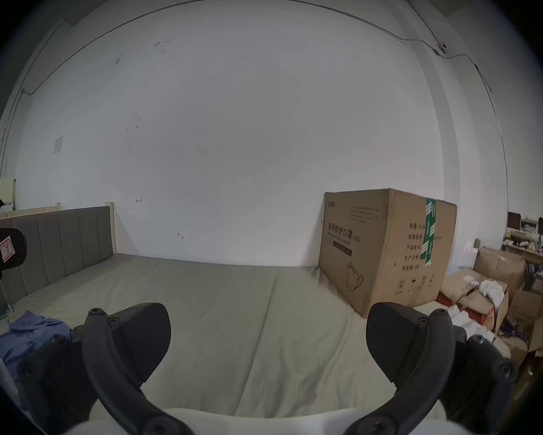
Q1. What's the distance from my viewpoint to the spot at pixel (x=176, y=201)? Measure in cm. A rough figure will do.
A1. About 101 cm

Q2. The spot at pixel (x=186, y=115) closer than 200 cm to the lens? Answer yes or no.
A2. Yes

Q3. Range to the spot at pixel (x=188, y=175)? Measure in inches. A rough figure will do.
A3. About 40 in

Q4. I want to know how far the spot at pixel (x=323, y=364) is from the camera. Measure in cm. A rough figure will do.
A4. About 35 cm

